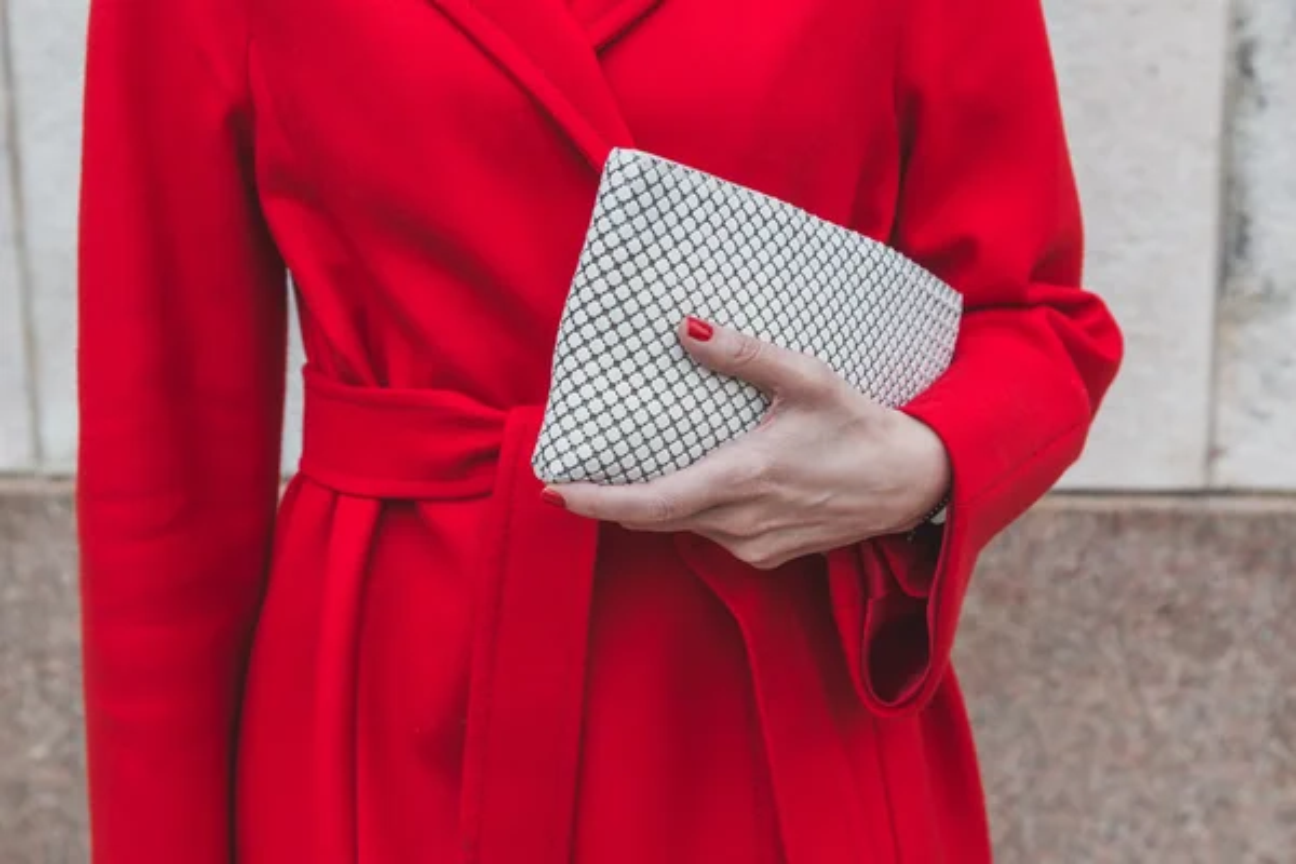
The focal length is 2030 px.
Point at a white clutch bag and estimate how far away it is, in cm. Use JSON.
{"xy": [722, 284], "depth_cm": 87.9}
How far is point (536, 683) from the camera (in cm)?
96.1
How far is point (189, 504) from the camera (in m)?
1.04
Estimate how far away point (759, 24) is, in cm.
95.5
